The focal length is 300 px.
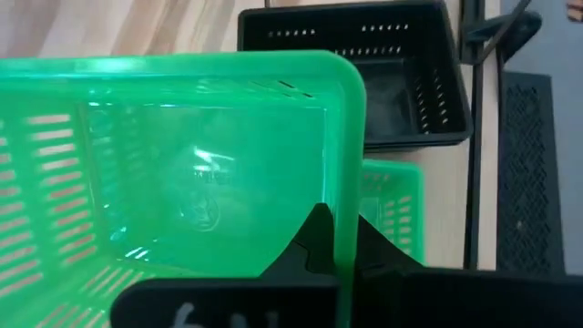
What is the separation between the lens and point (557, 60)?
4.309ft

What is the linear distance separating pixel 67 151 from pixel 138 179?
0.041 meters

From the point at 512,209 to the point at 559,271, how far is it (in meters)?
0.123

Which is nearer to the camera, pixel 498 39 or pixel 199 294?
pixel 199 294

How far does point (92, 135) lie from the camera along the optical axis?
0.182 meters

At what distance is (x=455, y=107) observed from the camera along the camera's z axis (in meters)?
0.211

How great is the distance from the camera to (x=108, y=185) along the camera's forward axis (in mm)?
191

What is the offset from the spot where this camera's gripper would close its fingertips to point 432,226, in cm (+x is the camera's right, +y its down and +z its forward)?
(10.3, 3.2, 13.5)

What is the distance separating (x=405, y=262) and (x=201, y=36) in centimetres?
36.5

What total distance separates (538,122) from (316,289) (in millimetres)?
738

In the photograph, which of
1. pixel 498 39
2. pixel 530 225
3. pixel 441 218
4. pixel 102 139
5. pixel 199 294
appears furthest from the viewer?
pixel 530 225

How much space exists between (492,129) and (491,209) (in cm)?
8.0

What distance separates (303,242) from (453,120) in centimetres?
18.7

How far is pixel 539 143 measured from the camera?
1.873ft

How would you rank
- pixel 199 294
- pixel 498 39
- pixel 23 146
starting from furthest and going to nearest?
pixel 498 39, pixel 23 146, pixel 199 294

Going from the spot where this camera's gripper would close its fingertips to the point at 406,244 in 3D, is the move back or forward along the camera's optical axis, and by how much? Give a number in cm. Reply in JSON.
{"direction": "forward", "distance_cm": 9.3}

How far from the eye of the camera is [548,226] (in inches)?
20.84

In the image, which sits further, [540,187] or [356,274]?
[540,187]

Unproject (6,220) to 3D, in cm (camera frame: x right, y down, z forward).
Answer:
(-14.8, 2.8, 15.0)

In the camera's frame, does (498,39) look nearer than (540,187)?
Yes

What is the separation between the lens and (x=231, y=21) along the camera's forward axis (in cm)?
35.8

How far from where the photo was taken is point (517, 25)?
297mm

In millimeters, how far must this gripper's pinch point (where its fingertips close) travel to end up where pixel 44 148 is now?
161

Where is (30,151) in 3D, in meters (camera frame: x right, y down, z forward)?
(-0.141, -0.008, 0.156)

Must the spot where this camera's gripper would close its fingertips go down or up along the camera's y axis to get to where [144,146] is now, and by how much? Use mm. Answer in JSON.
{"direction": "up", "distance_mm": 31}

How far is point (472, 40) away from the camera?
311mm

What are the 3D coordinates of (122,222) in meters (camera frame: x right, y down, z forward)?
(-0.115, 0.038, 0.195)
